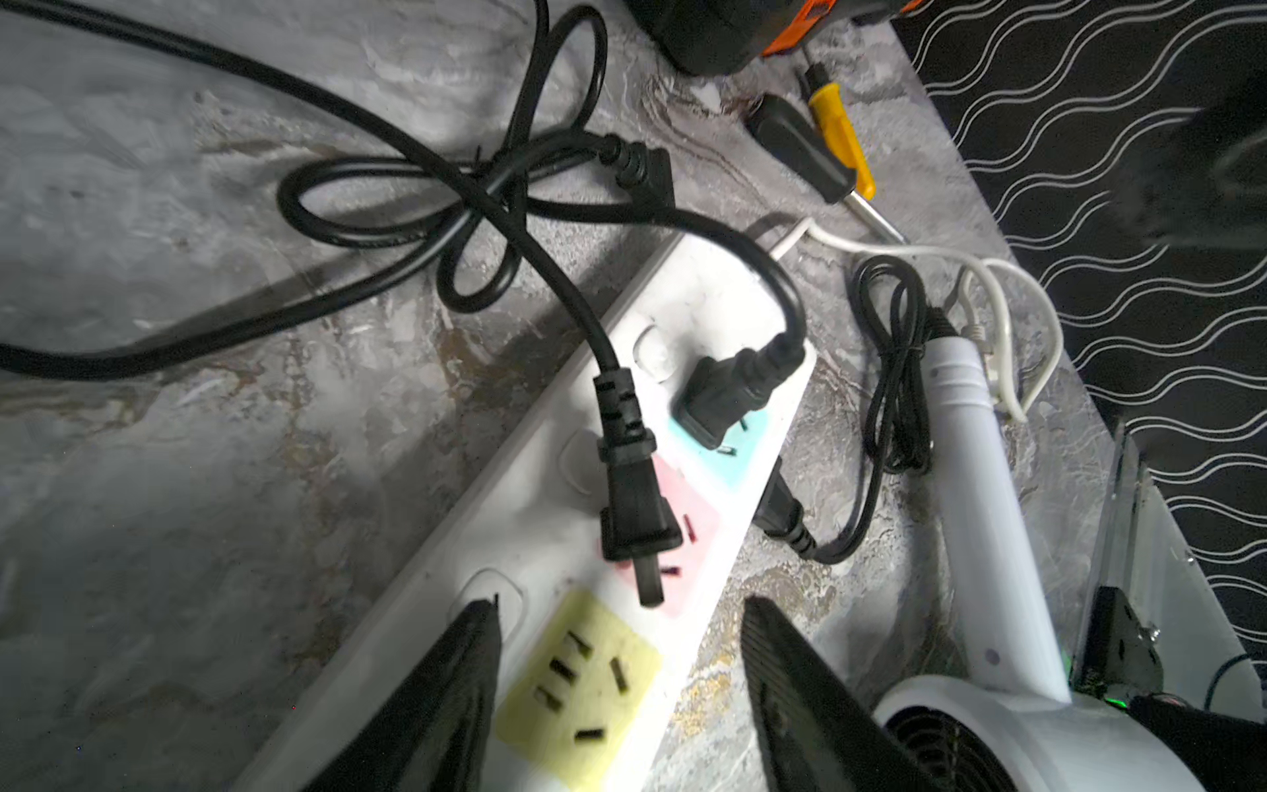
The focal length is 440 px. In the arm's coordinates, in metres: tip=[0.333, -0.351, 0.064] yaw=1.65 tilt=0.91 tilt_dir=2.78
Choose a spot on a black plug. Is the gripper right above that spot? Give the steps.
Black plug: at (640, 523)
Going straight down, the gripper lands at: (582, 610)
Error right in the image ≈ 0.006 m
Error up in the image ≈ 0.020 m
Image right, in the arm's axes = (cos(yaw), sin(yaw)) = (cos(1.65), sin(1.65)) = (-0.079, 0.997)
Image up, in the arm's axes = (-sin(yaw), cos(yaw)) = (-0.997, -0.079)
Move = error right * image right + error up * image up = 0.006 * (-0.079, 0.997) + 0.020 * (-0.997, -0.079) = (-0.020, 0.004) m
Goal = tip + move = (0.333, -0.351) + (-0.020, 0.004) = (0.313, -0.347) m
Length of the move = sqrt((-0.020)^2 + 0.004^2) = 0.02040 m
Lined up (within 0.02 m)? 0.02040 >= 0.02, so no
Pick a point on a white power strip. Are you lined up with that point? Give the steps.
White power strip: at (596, 655)
Going straight down, the gripper lands at: (582, 610)
Error right in the image ≈ 0.004 m
Error up in the image ≈ -0.010 m
Image right, in the arm's axes = (cos(yaw), sin(yaw)) = (cos(1.65), sin(1.65)) = (-0.079, 0.997)
Image up, in the arm's axes = (-sin(yaw), cos(yaw)) = (-0.997, -0.079)
Move = error right * image right + error up * image up = 0.004 * (-0.079, 0.997) + (-0.010) * (-0.997, -0.079) = (0.010, 0.005) m
Goal = tip + move = (0.333, -0.351) + (0.010, 0.005) = (0.343, -0.346) m
Length of the move = sqrt(0.010^2 + 0.005^2) = 0.011 m
Lined up (within 0.02 m)? 0.011 < 0.02, so yes
